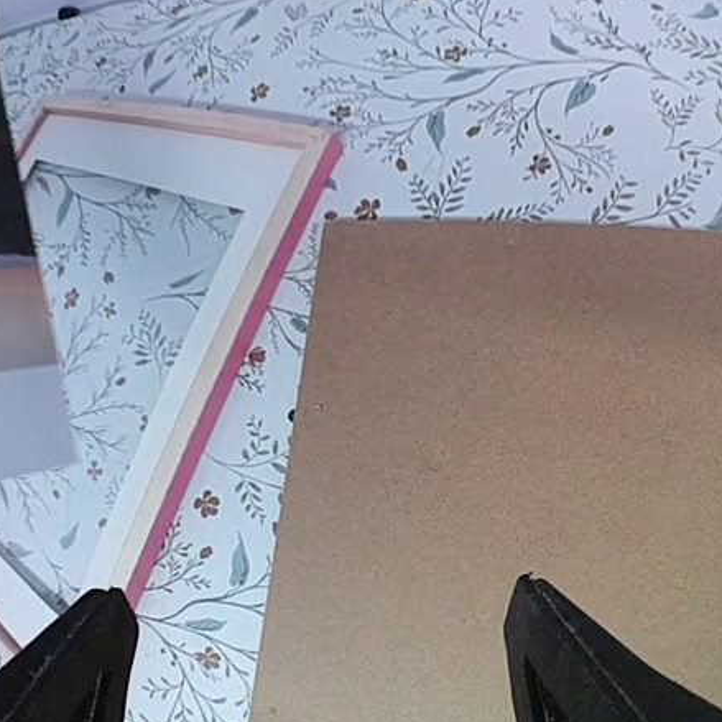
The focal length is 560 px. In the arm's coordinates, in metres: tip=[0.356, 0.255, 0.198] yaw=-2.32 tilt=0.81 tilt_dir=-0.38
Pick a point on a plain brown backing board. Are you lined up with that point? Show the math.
Plain brown backing board: pixel (589, 408)
Where the gripper would land if it went straight down: (451, 540)
Gap right in the image ≈ 0.075 m
Gap up in the image ≈ 0.059 m
Image right, in the arm's axes = (cos(yaw), sin(yaw)) = (cos(-2.32), sin(-2.32)) = (-0.681, -0.732)
Image up, in the arm's axes = (-sin(yaw), cos(yaw)) = (0.732, -0.681)
Move = gap right × image right + gap up × image up = 0.075 × (-0.681, -0.732) + 0.059 × (0.732, -0.681) = (-0.008, -0.095) m
Goal = tip + move = (0.356, 0.255) + (-0.008, -0.095) = (0.348, 0.160) m
Length of the move = √((-0.008)² + (-0.095)²) = 0.095 m
Lined up (within 0.02 m)? 0.095 ≥ 0.02, so no
